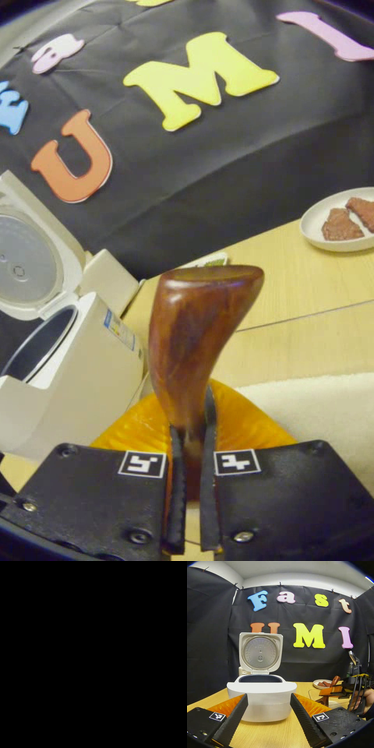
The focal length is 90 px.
Which is farther away in this picture, point <244, 668> or the rice cooker at pixel <261, 693>?
It would be point <244, 668>.
Determine the distance from the rice cooker at pixel <261, 693> to point <244, 668>. [m]
Around 0.286 m.
From point <225, 713>, how far is point <264, 606>, in m?
~1.051 m
Give an estimate of the distance between point <306, 669> and point <285, 633>. [m]
Estimated: 0.441 m.
Need the farther of point <275, 681> and point <225, 713> from the camera.
point <275, 681>
From where this photo was taken, how far away is point <228, 617>, in m?
About 0.795 m from the camera.
Distance of point <306, 669> from the lens, in m?
I'd estimate 0.855 m.
